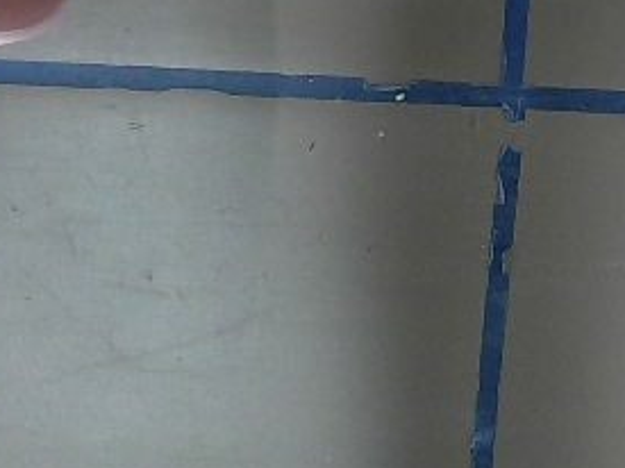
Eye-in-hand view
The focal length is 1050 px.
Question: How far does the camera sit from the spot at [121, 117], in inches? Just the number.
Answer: 17.4

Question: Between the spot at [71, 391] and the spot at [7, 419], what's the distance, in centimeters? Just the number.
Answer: 3.1

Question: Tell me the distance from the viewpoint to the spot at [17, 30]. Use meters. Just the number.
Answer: 0.312

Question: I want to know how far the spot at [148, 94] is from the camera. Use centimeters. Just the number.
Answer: 43.9

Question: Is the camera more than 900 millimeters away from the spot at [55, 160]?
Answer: no

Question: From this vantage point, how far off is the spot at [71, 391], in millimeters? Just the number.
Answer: 475

